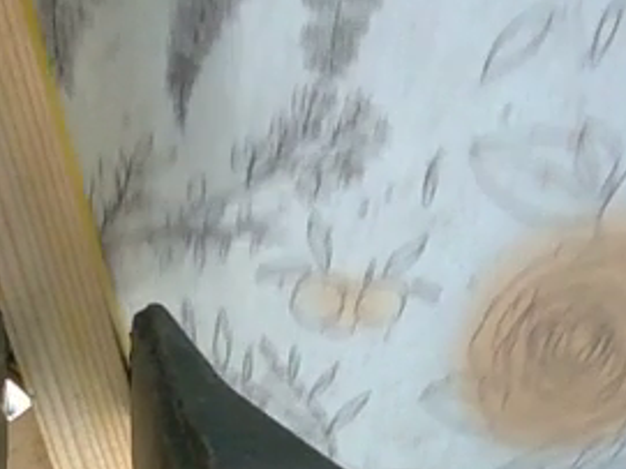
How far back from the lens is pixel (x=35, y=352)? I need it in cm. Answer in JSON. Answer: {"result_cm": 15.3}
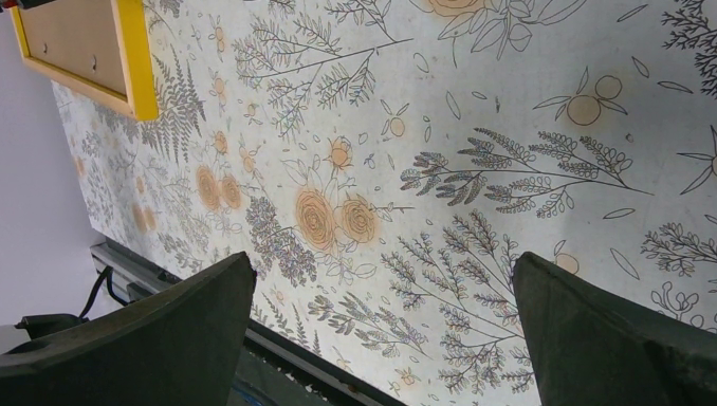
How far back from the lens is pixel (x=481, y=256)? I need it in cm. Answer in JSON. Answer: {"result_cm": 20.4}
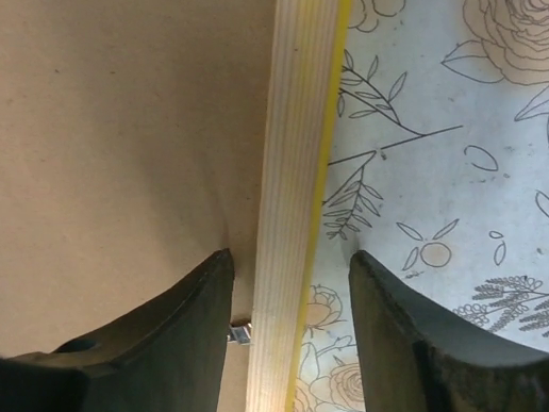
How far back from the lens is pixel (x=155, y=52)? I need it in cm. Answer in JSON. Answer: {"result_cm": 13.1}
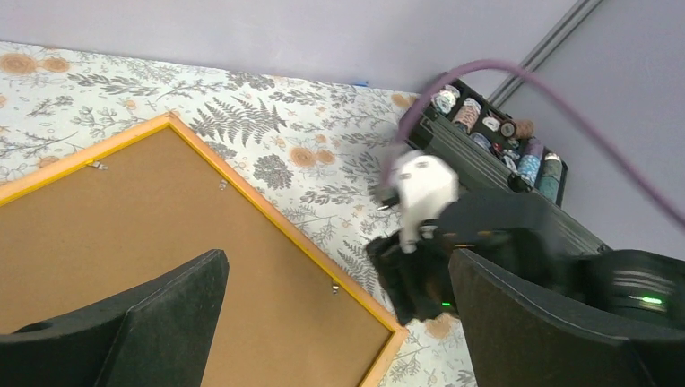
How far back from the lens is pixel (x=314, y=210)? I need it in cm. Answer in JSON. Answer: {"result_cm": 55.4}
